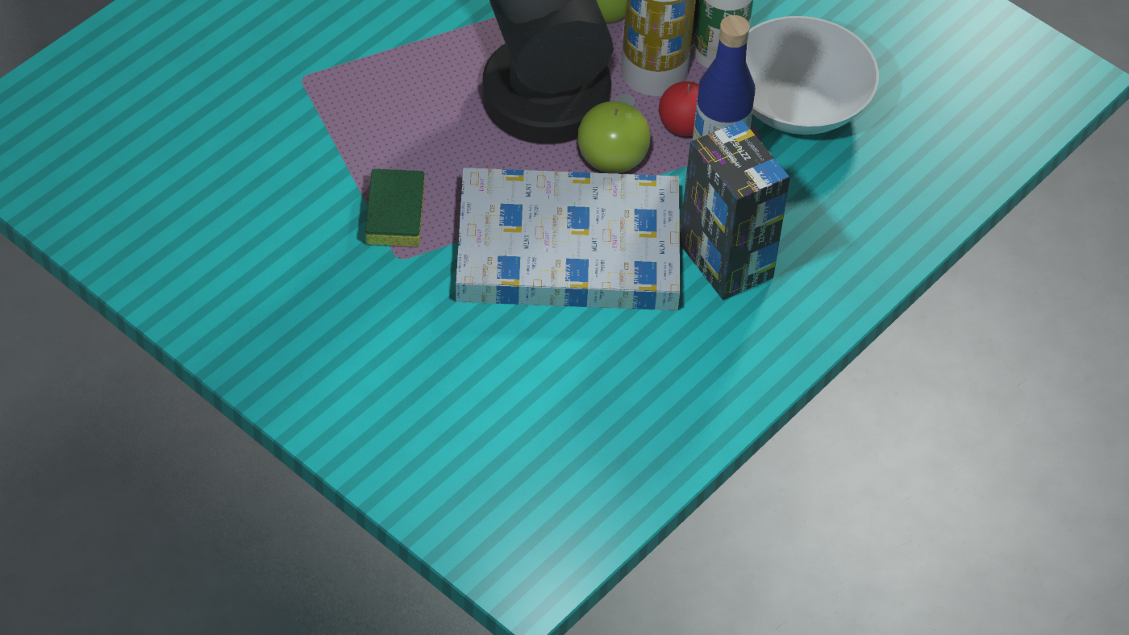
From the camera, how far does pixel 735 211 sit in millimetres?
2510

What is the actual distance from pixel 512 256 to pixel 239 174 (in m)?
0.329

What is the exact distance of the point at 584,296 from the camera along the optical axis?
2601 millimetres

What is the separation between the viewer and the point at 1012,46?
9.415 ft

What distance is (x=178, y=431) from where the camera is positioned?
3.554m

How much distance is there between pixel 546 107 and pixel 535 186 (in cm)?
11.3

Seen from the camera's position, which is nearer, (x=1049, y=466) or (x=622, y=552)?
(x=622, y=552)

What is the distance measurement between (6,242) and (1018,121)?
1.665 metres

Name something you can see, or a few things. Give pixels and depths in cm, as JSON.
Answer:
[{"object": "sponge", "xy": [395, 207], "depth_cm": 265.6}, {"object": "bowl", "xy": [809, 74], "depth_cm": 282.3}]

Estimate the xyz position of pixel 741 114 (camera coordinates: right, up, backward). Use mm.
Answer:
(187, 215, -2622)

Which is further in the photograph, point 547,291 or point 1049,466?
point 1049,466

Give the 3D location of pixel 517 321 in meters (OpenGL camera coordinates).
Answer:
(-0.049, -0.004, -2.600)

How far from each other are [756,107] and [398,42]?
0.417 metres

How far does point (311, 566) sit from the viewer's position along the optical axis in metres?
3.424

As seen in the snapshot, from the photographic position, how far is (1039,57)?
2.860m

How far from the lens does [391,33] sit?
284.7 cm

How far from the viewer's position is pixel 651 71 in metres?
2.771
